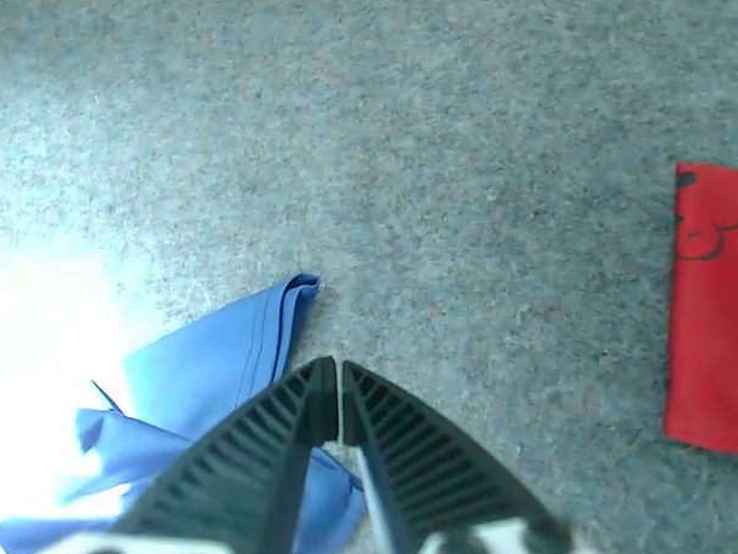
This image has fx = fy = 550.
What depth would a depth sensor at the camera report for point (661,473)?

I'd estimate 28.3 cm.

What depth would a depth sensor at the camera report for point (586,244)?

I'd estimate 31.1 cm.

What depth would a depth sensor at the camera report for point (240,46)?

I'd estimate 37.1 cm.

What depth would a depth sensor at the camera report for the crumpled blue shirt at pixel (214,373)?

I'd estimate 32.2 cm.

